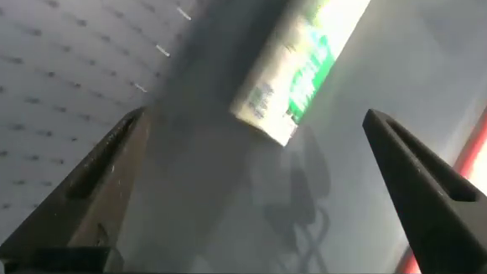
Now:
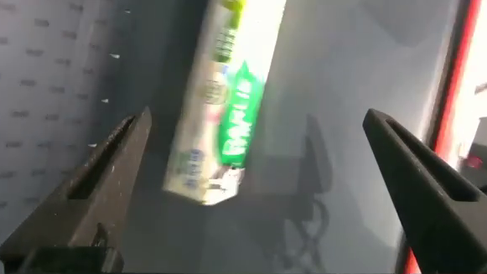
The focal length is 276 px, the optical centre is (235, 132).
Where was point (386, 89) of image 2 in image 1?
[442, 85]
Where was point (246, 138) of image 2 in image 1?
[308, 99]
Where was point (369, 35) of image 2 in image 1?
[437, 40]
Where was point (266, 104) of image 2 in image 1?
[332, 77]
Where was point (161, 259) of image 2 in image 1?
[204, 184]
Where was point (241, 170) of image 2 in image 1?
[295, 126]
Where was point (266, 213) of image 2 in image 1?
[309, 164]
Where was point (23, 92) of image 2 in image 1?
[145, 14]
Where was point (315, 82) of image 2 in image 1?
[379, 68]
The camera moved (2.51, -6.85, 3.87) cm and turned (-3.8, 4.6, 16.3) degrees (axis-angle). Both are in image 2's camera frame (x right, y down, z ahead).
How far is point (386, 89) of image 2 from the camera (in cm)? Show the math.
In image 1: (442, 85)
Lens distortion: small
With the camera's turn undone = (442, 85) rotated by (3.8, -4.6, -16.3) degrees = (390, 17)
Disparity in y = 17 - 89 = -72 px
Pixels from centre = 17 - 132 = -115 px
Depth = (focal length · move down - pixels from centre · move ahead) / disparity = (276 · (-6.85) - (-115) · 3.87) / (-72) = (-1890.6 - (-445.05)) / (-72) = -1445.55 / (-72) = 20.1 cm
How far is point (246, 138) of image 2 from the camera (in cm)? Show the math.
In image 1: (308, 99)
Lens distortion: small
With the camera's turn undone = (308, 99) rotated by (3.8, -4.6, -16.3) degrees = (271, 65)
Disparity in y = 65 - 138 = -73 px
Pixels from centre = 65 - 132 = -67 px
Depth = (focal length · move down - pixels from centre · move ahead) / disparity = (276 · (-6.85) - (-67) · 3.87) / (-73) = (-1890.6 - (-259.29)) / (-73) = -1631.31 / (-73) = 22.3 cm
